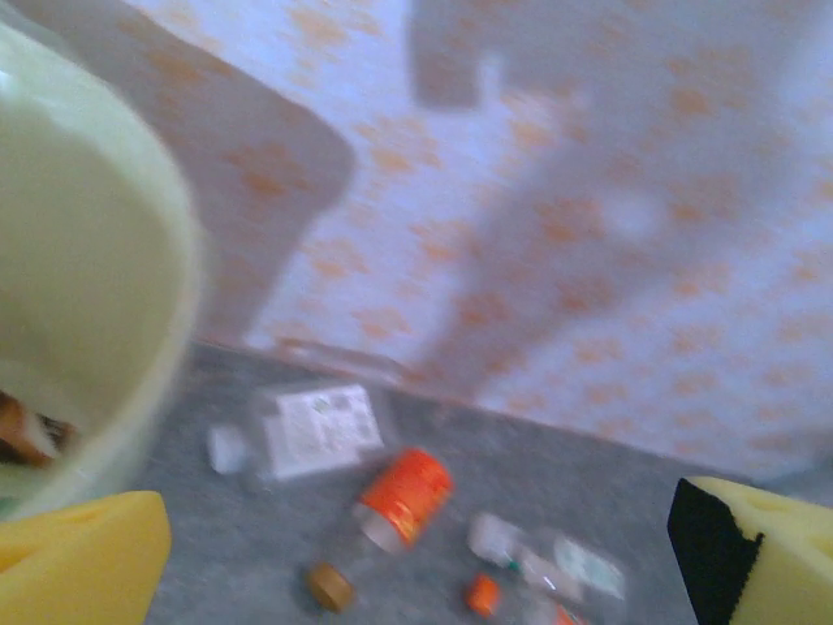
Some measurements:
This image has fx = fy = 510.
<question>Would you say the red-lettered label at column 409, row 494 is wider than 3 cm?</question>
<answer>yes</answer>
